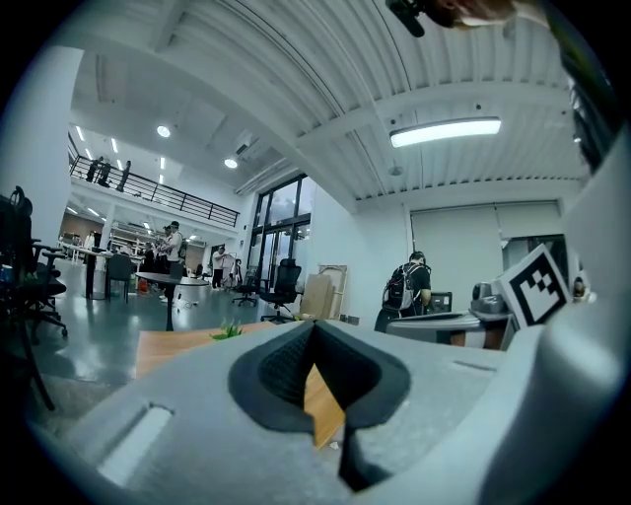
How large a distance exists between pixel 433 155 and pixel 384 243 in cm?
173.7

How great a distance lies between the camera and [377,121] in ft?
4.225

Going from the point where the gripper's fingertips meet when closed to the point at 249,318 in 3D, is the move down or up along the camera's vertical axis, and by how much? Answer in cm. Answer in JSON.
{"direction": "down", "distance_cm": 128.8}

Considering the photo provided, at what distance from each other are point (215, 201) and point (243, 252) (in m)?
2.674

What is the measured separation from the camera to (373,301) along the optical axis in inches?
105.15

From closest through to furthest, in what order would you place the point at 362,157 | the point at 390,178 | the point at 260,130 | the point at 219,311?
the point at 260,130
the point at 362,157
the point at 390,178
the point at 219,311

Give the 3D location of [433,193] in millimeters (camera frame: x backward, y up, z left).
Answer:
(-2291, 1067, -2238)

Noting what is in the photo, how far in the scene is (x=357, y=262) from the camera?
118.46 inches

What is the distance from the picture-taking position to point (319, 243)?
3650 millimetres

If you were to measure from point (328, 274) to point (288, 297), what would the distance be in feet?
3.655

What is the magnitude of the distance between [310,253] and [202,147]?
240.77 inches

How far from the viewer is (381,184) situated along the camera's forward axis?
2.445 meters

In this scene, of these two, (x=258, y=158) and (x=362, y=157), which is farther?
(x=258, y=158)

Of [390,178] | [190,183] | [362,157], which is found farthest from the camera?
[190,183]

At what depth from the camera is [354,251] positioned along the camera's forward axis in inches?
121.85

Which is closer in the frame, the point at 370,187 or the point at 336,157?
the point at 336,157

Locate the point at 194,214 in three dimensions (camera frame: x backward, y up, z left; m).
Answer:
(-4.952, 1.429, 4.836)

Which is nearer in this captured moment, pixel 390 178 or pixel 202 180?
pixel 390 178

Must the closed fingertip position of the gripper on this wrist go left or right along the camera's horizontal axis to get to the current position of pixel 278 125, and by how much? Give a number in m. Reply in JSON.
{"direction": "left", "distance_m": 0.412}

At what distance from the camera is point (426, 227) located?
97.77 inches

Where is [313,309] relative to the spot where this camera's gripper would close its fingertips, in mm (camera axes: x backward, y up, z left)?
(-2920, -1205, 53)

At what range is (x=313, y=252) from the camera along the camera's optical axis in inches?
146.60

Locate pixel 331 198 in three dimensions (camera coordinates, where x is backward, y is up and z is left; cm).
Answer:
(-367.1, 131.1, -42.4)

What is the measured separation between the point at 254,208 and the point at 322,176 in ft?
17.054

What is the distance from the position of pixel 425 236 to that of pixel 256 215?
6.251 meters

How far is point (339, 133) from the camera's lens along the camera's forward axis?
1362 millimetres

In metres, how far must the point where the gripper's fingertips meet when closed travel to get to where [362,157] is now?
2.361
